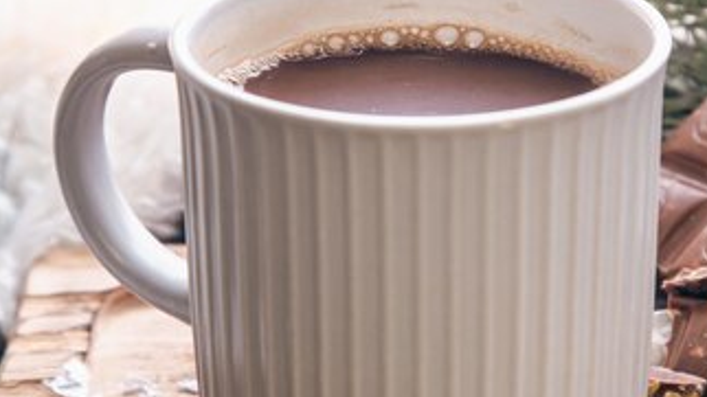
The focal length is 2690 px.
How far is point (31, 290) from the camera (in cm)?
57.5
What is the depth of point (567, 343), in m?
0.466
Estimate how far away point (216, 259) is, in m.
0.470
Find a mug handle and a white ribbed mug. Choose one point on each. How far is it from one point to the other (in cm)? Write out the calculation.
Mug handle: pixel (97, 174), depth ≈ 50.5 cm
White ribbed mug: pixel (402, 251), depth ≈ 45.1 cm
Difference across the image ≈ 6.1 cm
Depth difference = 50.5 - 45.1 = 5.4 cm
Straight-line distance = sqrt(difference across the image^2 + depth difference^2) = sqrt(6.1^2 + 5.4^2) = 8.1 cm
